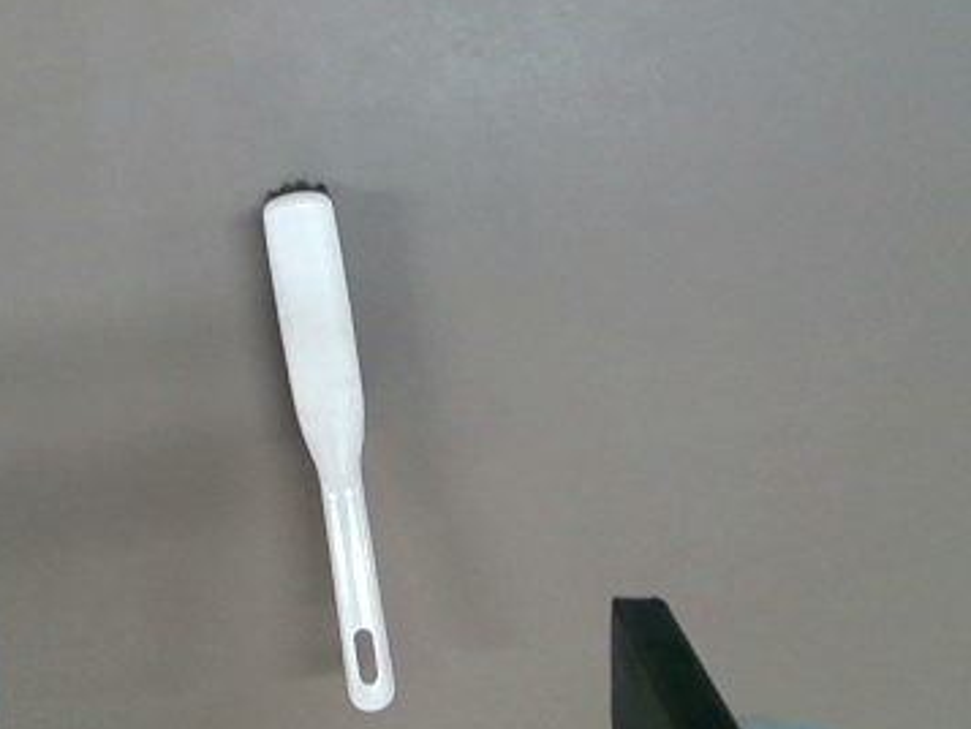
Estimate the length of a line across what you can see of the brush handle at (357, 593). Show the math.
True size ≈ 11.7 cm
Edge pixels: (342, 488), (374, 711)
Size in pixels = √((374 - 342)² + (711 - 488)²) = 225 px
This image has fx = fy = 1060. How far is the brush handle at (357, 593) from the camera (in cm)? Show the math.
Distance from the camera = focal length × true size / size in pixels = 1060 × 11.7 / 225 = 55.1 cm
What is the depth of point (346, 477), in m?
0.588
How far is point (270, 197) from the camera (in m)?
0.610
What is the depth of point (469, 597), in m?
0.636
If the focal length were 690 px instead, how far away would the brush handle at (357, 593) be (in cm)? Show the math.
Distance from the camera = focal length × true size / size in pixels = 690 × 11.7 / 225 = 35.9 cm
